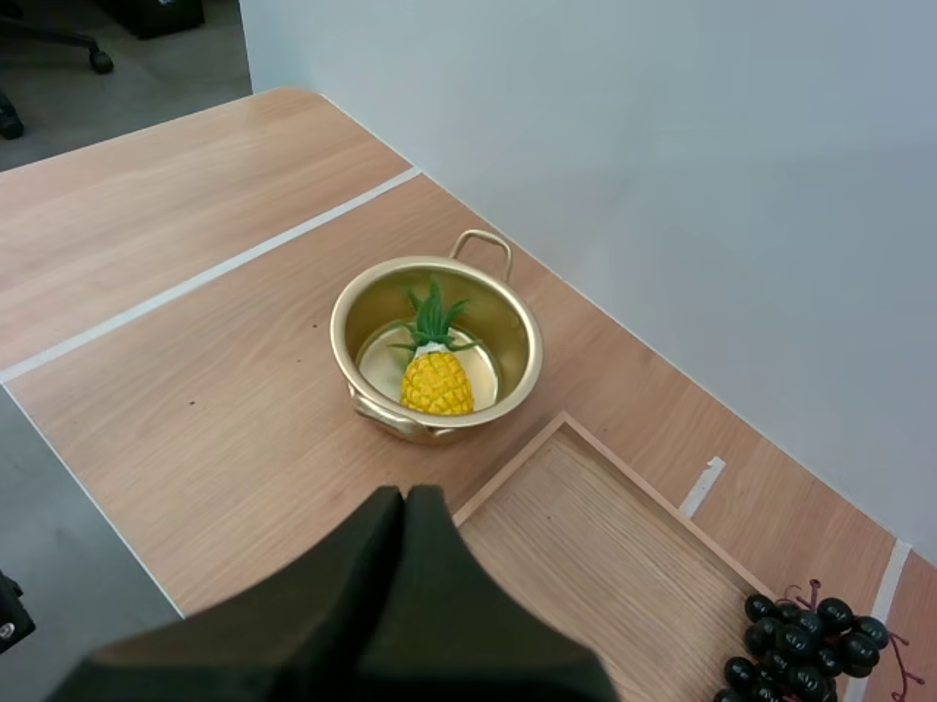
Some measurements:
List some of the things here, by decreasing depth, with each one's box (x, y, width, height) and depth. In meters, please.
gold metal pot: [331, 230, 212, 213], 0.476 m
wooden tray: [454, 414, 320, 288], 0.430 m
yellow toy pineapple: [400, 281, 76, 134], 0.426 m
black grape bunch: [713, 579, 211, 123], 0.351 m

